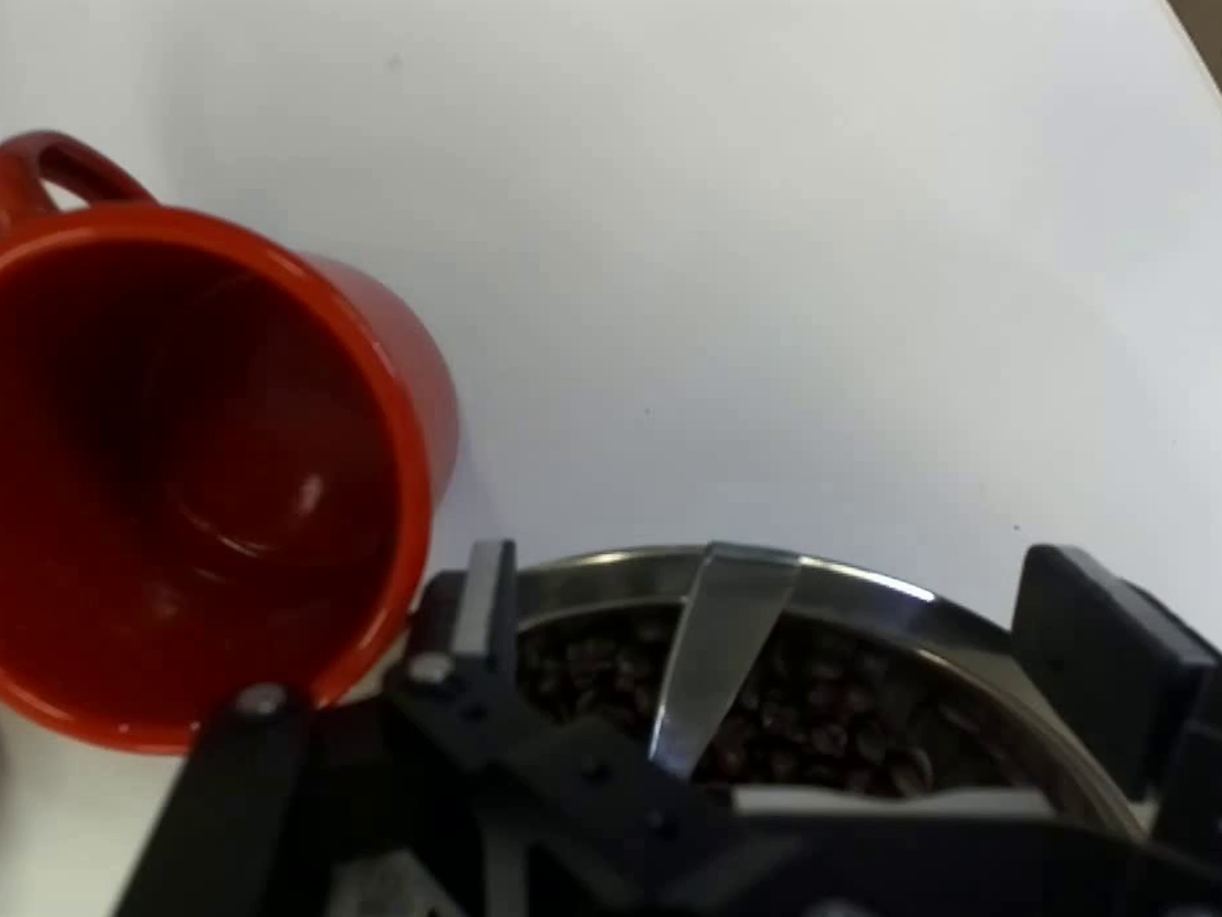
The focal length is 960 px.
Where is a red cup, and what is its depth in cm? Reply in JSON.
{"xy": [165, 410], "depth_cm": 23.3}
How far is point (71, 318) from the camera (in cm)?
20.0
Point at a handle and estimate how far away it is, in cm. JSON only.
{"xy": [37, 159], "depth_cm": 17.5}
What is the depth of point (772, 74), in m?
0.22
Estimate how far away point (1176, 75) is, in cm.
21.3
